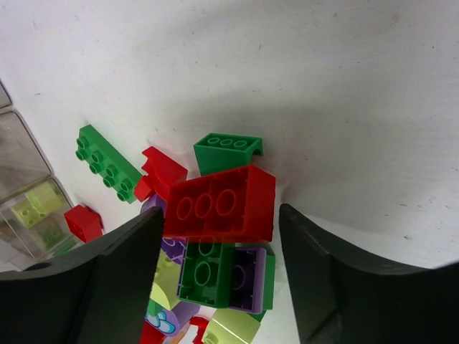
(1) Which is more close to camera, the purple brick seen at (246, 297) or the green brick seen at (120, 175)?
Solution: the purple brick
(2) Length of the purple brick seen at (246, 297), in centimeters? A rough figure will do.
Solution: 3 cm
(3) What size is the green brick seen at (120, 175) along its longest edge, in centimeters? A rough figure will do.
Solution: 6 cm
